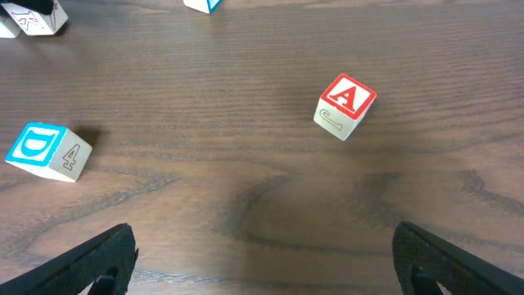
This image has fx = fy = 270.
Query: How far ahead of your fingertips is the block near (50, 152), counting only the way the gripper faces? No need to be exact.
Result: 8 cm
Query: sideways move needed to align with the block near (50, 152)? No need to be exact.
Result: 13 cm to the left
